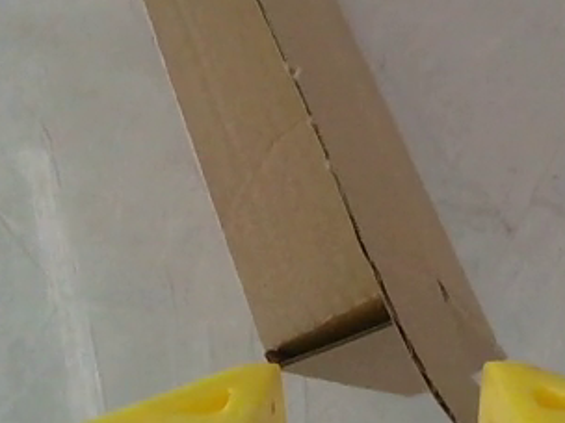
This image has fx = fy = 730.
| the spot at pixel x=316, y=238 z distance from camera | 159 mm. |
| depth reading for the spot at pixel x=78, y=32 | 370 mm. |
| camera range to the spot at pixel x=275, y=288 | 163 mm. |
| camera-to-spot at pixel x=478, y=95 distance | 328 mm. |
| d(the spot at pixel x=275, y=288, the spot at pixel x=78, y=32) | 253 mm. |
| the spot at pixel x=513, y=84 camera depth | 327 mm. |
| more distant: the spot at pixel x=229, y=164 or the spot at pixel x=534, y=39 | The spot at pixel x=534, y=39. |
